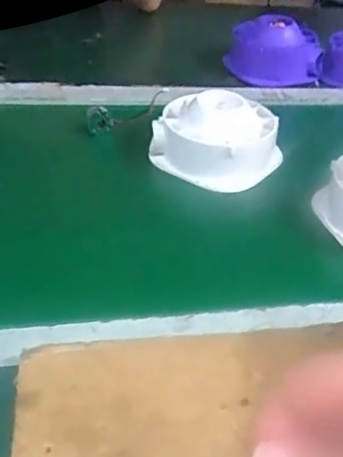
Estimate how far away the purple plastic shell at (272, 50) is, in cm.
78.9
